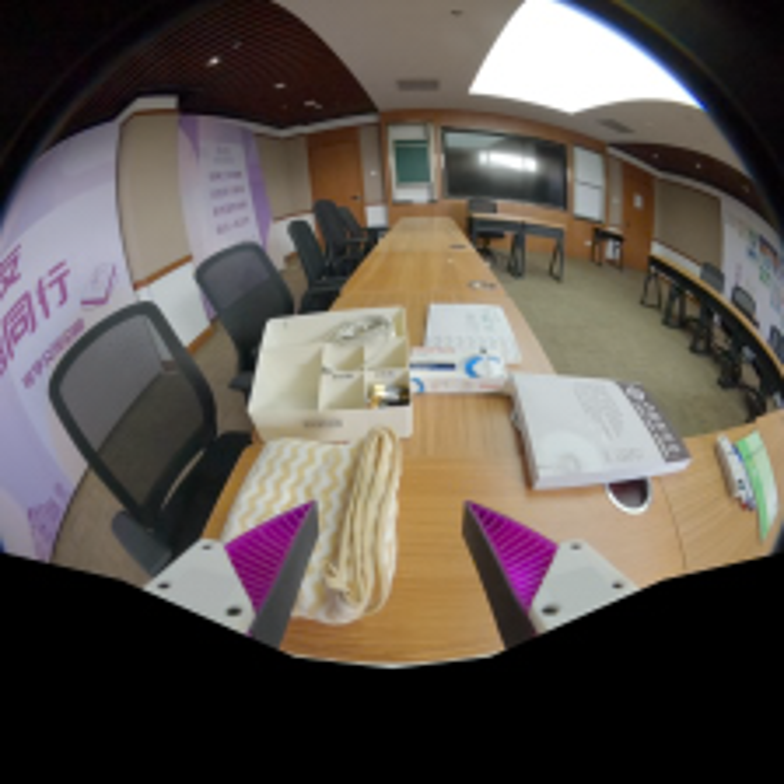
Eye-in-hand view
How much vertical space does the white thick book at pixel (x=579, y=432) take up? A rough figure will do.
30 mm
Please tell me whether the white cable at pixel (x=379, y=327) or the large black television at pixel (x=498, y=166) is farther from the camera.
The large black television
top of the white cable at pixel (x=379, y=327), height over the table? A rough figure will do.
105 mm
